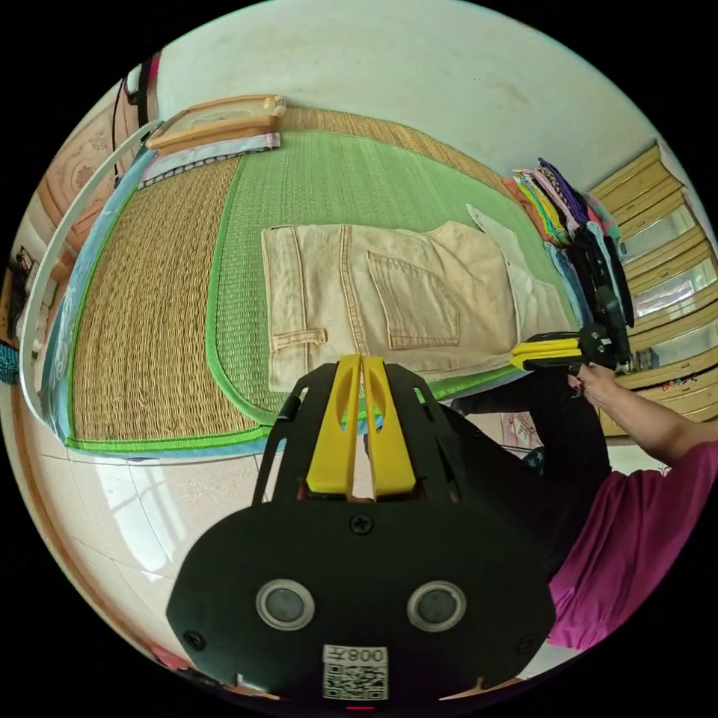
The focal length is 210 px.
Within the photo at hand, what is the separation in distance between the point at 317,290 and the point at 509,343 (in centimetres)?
59.6

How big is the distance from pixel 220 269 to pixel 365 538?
0.53m

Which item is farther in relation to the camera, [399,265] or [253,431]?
[399,265]

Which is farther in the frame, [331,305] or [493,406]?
[493,406]

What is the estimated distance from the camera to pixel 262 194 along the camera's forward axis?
0.44 meters

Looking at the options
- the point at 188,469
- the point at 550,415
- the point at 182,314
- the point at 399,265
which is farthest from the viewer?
the point at 188,469

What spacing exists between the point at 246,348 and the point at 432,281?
1.584ft

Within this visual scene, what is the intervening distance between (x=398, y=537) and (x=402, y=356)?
1.275ft

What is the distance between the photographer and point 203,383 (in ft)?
1.10

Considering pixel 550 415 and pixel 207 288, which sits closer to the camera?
pixel 207 288

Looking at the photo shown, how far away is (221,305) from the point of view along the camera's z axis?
0.37 m

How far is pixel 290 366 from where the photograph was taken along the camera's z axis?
362 millimetres

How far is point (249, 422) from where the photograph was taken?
34.7cm

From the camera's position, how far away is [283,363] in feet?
1.18

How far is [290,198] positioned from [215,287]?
0.35 m

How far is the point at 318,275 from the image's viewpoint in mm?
406

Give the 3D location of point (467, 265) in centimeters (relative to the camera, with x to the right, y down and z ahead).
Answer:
(33.3, -32.9, 59.1)

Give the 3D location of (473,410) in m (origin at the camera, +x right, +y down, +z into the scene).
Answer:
(0.704, 0.274, 1.243)

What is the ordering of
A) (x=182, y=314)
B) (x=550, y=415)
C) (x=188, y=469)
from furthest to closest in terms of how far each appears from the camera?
(x=188, y=469) → (x=550, y=415) → (x=182, y=314)

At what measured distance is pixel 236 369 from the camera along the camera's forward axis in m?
0.36

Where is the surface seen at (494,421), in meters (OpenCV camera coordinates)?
(1.207, 0.495, 1.696)

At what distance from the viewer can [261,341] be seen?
15.10 inches

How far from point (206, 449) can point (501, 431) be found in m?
2.18
